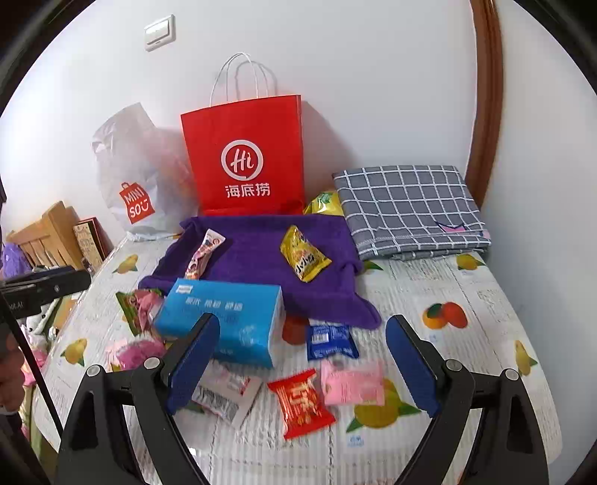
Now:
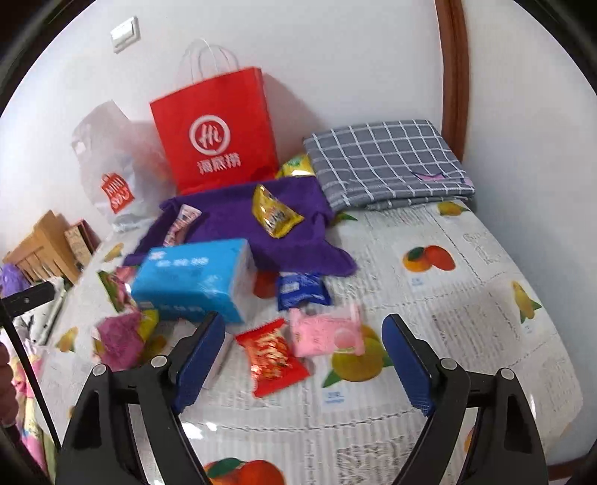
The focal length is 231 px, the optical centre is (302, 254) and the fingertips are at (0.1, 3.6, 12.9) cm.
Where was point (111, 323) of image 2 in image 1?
[132, 353]
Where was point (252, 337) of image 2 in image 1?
[285, 385]
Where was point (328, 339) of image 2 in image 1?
[354, 391]
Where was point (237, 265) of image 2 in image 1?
[273, 316]
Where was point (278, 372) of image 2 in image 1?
[308, 420]
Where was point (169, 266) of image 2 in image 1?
[200, 305]
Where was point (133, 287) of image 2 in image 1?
[158, 319]
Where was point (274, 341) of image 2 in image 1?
[306, 392]
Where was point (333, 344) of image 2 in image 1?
[358, 396]
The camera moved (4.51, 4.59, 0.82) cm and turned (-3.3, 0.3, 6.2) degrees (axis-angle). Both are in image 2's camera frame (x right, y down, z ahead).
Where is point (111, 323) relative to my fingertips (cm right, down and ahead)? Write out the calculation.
Match in image 1: (132, 353)
Lens distortion: too large to triangulate
Estimated depth ≈ 19.8 cm
Right of the camera ≈ -23.4 cm
Down from the camera ≈ 8.4 cm
Offset = (right, down, depth) − fingertips = (-23.4, 8.4, 19.8) − (0.1, 3.6, 12.9) = (-23.5, 4.8, 6.9) cm
If I closed now, would that point be between the fingertips? no
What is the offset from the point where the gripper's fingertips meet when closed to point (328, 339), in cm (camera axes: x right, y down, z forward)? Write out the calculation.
Match in image 1: (354, 391)
Lens distortion: too large to triangulate
Estimated depth ≈ 20.6 cm
Right of the camera ≈ 2.4 cm
Down from the camera ≈ 8.1 cm
Offset = (right, down, depth) − fingertips = (2.4, 8.1, 20.6) − (0.1, 3.6, 12.9) = (2.3, 4.5, 7.7) cm
If I closed now, would that point be between the fingertips? no
